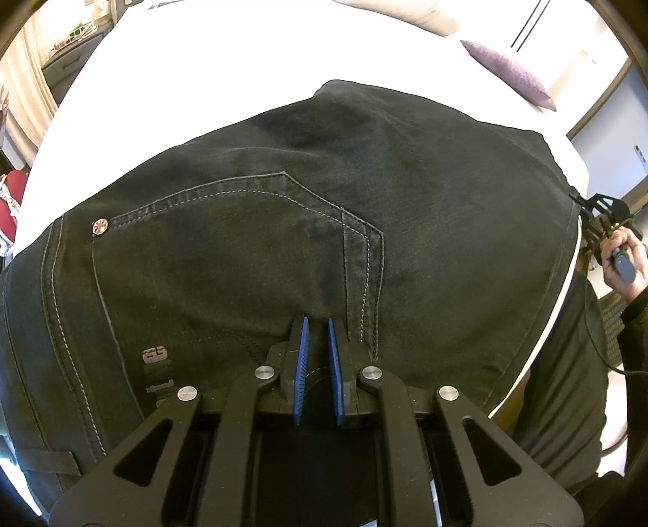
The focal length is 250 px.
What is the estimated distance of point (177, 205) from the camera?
0.15 metres

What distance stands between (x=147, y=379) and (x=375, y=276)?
166mm

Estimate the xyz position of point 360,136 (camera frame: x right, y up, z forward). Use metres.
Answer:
(0.040, 0.116, 0.205)

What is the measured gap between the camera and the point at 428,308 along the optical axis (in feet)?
0.54

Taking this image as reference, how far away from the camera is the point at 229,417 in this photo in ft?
0.19

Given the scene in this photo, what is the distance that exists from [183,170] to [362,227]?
0.14 meters

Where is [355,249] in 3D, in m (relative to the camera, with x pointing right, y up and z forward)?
(0.026, 0.010, 0.169)

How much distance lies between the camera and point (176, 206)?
15.4cm

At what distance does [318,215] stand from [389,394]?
130 mm

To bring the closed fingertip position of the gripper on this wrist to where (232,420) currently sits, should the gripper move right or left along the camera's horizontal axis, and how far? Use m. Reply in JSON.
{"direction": "left", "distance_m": 0.023}

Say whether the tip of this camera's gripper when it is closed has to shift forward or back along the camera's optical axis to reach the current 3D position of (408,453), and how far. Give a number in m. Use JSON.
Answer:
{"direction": "back", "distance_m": 0.087}

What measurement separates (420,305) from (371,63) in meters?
0.38

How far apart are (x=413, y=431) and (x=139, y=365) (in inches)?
5.97

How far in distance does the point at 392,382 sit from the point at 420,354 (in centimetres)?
9.9

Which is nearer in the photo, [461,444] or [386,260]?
[461,444]

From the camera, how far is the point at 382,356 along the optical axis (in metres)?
0.15

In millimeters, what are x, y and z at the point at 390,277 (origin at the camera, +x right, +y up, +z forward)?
(51, -9, 167)

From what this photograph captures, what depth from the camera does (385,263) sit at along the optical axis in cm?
16.9

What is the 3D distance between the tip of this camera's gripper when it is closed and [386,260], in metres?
0.07

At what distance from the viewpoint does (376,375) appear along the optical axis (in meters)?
0.08

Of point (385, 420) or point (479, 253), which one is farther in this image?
point (479, 253)

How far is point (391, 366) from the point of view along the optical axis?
154 mm

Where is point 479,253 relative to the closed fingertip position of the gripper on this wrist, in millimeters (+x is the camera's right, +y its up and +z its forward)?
(138, 44, 50)

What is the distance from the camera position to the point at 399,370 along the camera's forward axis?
153mm
